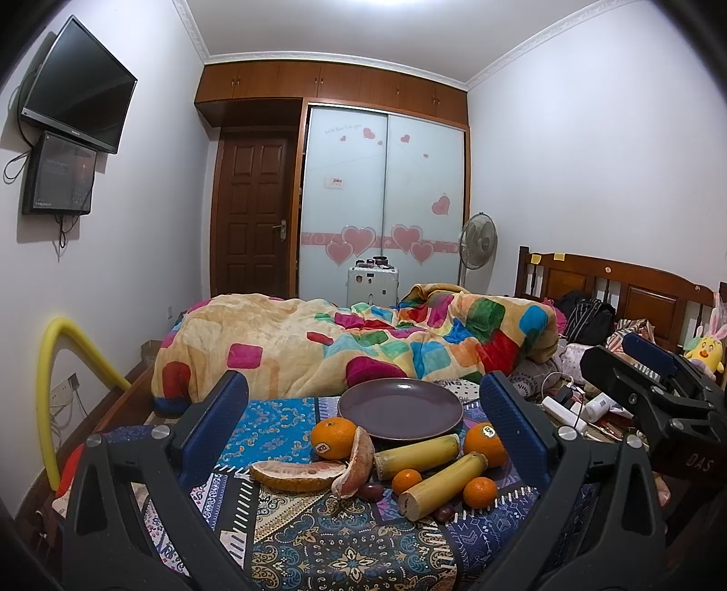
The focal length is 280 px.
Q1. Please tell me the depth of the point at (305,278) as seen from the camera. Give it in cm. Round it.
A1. 221cm

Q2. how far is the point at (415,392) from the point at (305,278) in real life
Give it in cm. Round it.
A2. 186cm

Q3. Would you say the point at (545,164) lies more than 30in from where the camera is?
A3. yep

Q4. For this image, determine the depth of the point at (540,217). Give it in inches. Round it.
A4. 60in

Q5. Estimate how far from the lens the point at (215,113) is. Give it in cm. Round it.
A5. 193cm

